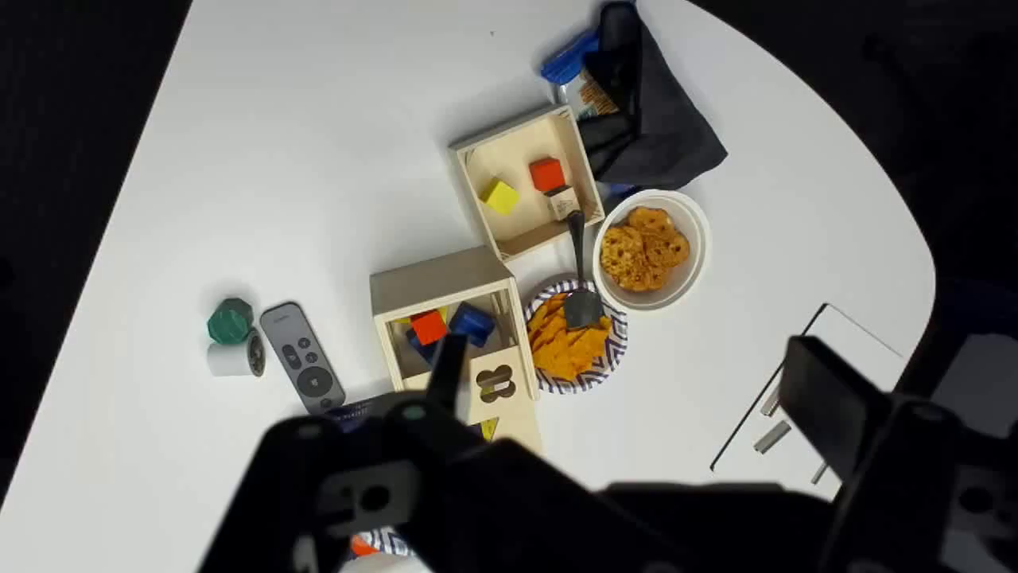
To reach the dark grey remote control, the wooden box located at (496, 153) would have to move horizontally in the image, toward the left.
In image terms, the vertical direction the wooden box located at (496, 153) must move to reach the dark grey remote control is down.
